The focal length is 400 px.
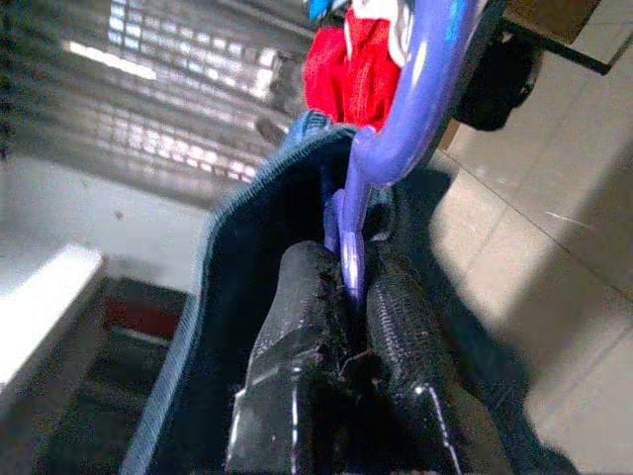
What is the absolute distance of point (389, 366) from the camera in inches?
2.35

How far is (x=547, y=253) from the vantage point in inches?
36.45

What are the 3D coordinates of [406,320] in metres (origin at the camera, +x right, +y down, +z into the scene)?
(0.015, 0.014, 0.065)

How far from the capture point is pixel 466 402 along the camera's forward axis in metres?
0.056

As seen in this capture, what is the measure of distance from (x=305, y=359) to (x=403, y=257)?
0.116 ft

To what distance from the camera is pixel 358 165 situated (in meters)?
0.070

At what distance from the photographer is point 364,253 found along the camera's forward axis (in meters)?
0.081

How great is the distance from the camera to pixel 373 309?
68mm

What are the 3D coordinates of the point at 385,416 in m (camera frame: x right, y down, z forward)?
(0.010, 0.026, 0.057)

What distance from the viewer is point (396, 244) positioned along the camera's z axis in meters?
0.107

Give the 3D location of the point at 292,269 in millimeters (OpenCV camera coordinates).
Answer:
(-5, 7, 77)

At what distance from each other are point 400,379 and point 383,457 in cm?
1.1

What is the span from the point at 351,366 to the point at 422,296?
0.066 ft

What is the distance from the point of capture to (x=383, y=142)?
62mm

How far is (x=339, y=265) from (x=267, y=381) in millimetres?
29

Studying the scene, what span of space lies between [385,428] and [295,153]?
0.071m

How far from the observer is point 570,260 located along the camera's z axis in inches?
34.45
